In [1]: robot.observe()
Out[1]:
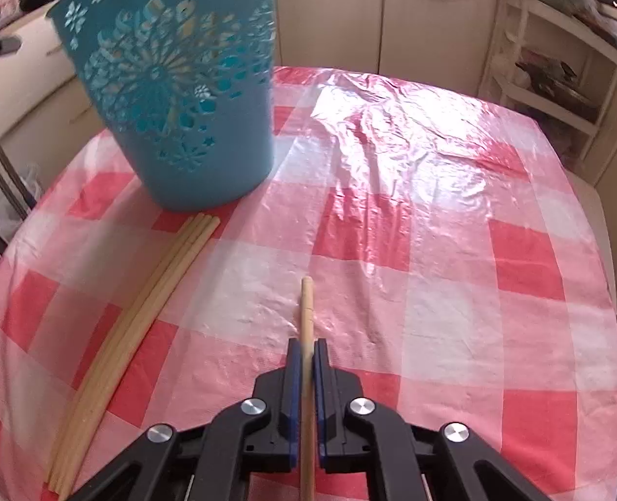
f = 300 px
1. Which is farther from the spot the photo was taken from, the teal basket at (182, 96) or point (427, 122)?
point (427, 122)
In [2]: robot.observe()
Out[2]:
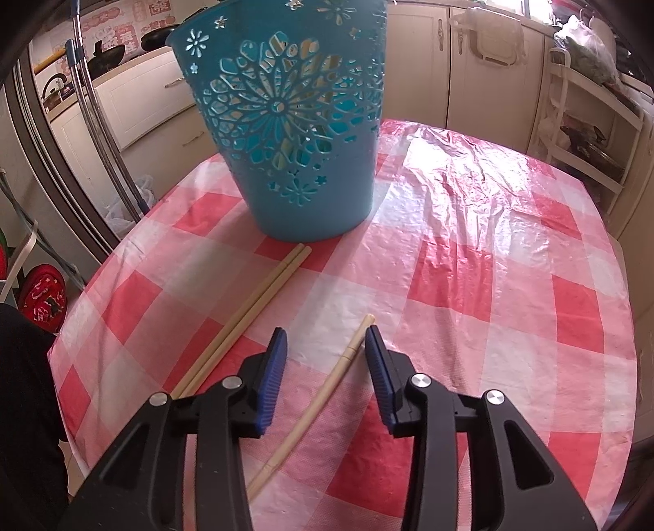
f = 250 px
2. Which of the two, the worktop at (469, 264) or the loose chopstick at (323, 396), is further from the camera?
worktop
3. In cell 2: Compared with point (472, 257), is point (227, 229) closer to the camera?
No.
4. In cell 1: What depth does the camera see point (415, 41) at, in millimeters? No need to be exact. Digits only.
784
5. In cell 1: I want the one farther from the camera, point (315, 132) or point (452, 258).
point (315, 132)
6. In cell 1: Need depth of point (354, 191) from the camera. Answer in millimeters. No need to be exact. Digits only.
192
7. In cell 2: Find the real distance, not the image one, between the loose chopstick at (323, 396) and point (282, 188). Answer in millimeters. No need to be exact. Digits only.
114
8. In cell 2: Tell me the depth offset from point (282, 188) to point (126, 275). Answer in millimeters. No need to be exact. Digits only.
42
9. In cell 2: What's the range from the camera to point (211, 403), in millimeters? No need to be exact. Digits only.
66
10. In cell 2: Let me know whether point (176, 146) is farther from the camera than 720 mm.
Yes.
